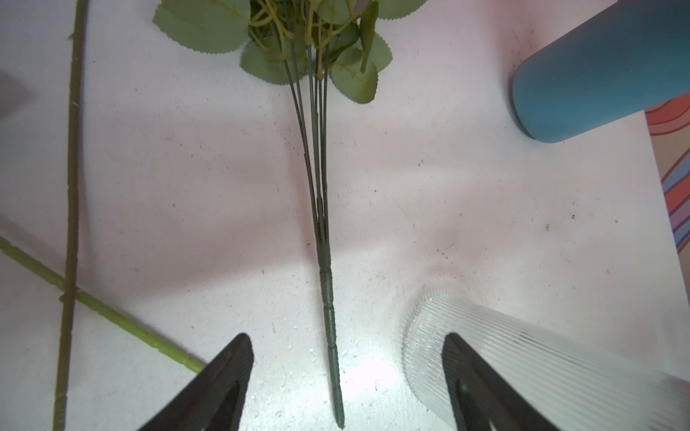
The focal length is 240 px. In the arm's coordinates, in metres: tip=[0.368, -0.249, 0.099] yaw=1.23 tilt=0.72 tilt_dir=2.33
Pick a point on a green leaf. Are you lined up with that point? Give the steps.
Green leaf: at (199, 39)
Where the gripper would land if lowered vertically: (300, 308)
Offset right in the picture ≈ -0.071 m
Offset up in the picture ≈ 0.156 m
Picture right, in the arm's axes = (cos(yaw), sin(yaw)) = (cos(1.23), sin(1.23)) = (0.334, 0.942)
Picture up, in the arm's axes = (-sin(yaw), cos(yaw)) = (-0.942, 0.334)
Move = offset right × picture right + offset up × picture up = -0.071 × (0.334, 0.942) + 0.156 × (-0.942, 0.334) = (-0.171, -0.015) m
Target = tip + move = (0.368, -0.249) + (-0.171, -0.015) = (0.197, -0.264) m
Length of the move = √((-0.171)² + (-0.015)²) = 0.172 m
Lined up (within 0.02 m)? 0.172 ≥ 0.02, so no
